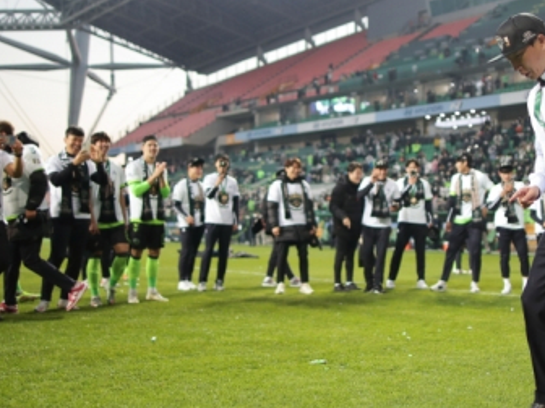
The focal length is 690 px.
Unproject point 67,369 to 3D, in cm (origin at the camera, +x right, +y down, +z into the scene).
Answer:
(-139, 114, 506)

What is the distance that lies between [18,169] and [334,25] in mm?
53763

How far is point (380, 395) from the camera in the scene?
13.2 ft

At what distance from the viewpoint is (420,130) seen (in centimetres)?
4336

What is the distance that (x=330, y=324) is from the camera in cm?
732

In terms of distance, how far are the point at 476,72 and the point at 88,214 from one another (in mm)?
34965

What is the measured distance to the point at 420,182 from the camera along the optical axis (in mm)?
11180

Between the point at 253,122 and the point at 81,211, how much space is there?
50166mm

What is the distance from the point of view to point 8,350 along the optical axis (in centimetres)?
586

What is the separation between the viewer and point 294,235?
10.6 metres

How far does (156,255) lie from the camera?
10.0 metres

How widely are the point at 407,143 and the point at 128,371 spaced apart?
3657 centimetres

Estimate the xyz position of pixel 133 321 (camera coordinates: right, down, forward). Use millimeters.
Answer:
(-1441, 1246, 7688)

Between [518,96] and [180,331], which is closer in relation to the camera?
[180,331]

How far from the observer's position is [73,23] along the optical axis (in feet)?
159

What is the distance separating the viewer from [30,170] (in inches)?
311

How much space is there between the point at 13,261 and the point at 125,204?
4.95 ft

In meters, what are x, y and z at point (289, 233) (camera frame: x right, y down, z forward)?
(0.28, 0.45, 10.61)

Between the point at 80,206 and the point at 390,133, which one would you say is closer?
the point at 80,206

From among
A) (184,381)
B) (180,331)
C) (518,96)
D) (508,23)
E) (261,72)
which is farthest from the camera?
(261,72)

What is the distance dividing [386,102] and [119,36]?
26.3m

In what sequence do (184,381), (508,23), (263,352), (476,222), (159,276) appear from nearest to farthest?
(508,23) → (184,381) → (263,352) → (476,222) → (159,276)

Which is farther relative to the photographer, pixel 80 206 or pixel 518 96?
pixel 518 96
